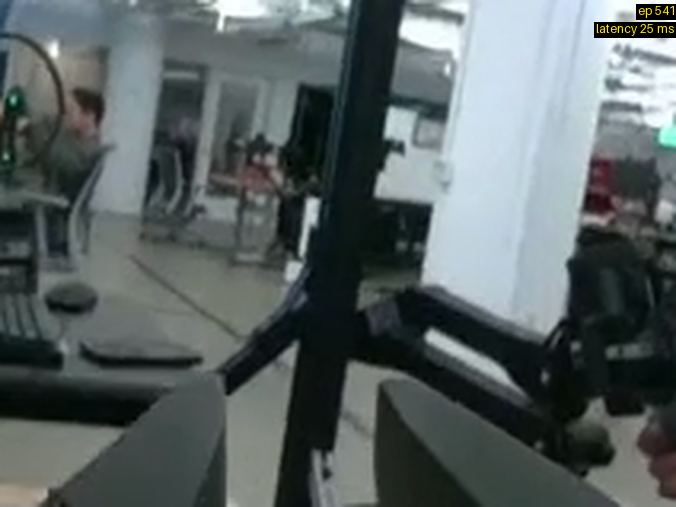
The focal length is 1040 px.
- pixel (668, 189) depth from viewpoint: 6.11 m
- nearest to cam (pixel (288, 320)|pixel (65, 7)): Pixel (288, 320)
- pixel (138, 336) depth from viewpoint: 1.44 m
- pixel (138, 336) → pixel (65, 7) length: 4.67 m
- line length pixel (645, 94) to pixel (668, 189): 0.56 m
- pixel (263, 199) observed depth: 5.86 m
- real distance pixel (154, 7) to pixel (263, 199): 1.24 m
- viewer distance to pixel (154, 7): 5.73 m
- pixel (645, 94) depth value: 6.10 m
